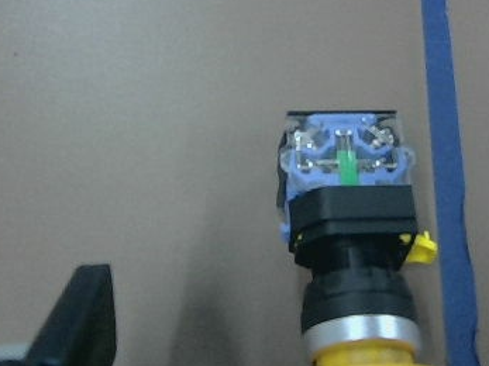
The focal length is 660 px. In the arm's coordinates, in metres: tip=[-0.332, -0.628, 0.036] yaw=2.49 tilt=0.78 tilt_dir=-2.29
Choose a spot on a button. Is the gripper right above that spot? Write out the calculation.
Button: at (351, 240)
Where the gripper would land: (307, 290)
Gap right in the picture ≈ 0.012 m
Gap up in the picture ≈ 0.013 m
Picture right, in the arm's axes = (cos(yaw), sin(yaw)) = (cos(2.49), sin(2.49)) = (-0.795, 0.606)
Picture up, in the arm's axes = (-sin(yaw), cos(yaw)) = (-0.606, -0.795)
Move = gap right × picture right + gap up × picture up = 0.012 × (-0.795, 0.606) + 0.013 × (-0.606, -0.795) = (-0.017, -0.003) m
Goal = tip + move = (-0.332, -0.628) + (-0.017, -0.003) = (-0.349, -0.631) m
Distance to move = √((-0.017)² + (-0.003)²) = 0.017 m
Lined up (within 0.02 m)? 0.017 < 0.02, so yes
